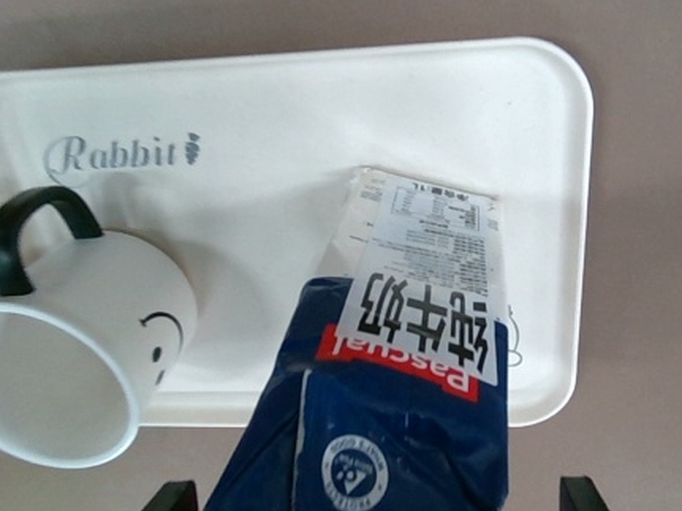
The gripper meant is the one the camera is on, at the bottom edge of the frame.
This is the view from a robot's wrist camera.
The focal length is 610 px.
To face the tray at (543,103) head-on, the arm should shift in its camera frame up.
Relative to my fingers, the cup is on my left.
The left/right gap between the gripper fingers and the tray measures 0.07 meters to the right.
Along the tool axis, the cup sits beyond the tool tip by 0.15 meters.
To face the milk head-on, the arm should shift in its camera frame up.
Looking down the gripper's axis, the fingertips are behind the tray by 0.13 meters.
